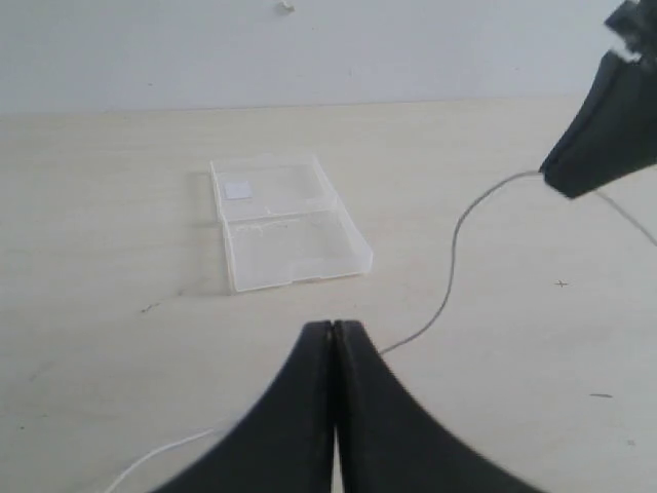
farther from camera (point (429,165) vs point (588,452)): point (429,165)
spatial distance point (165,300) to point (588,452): 291 mm
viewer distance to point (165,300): 373 mm
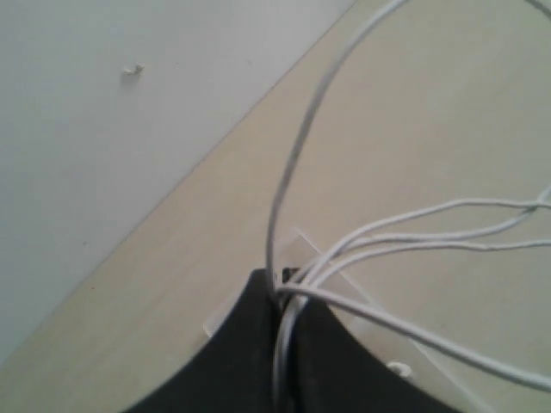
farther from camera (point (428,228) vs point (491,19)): point (491,19)
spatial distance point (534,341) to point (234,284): 215 mm
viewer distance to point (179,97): 409 mm
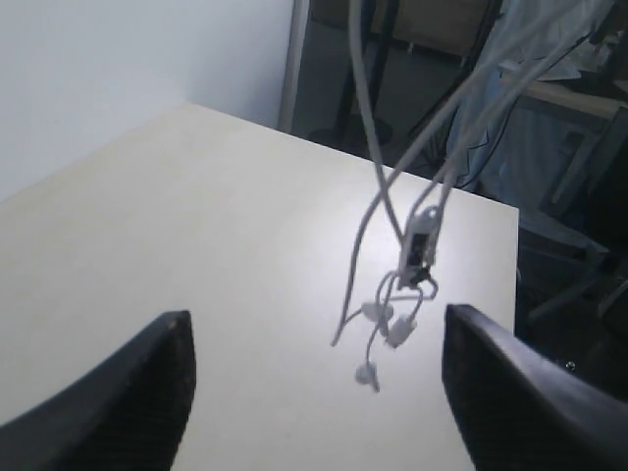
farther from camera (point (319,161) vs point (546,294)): point (546,294)
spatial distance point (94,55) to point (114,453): 800 mm
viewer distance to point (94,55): 758 mm
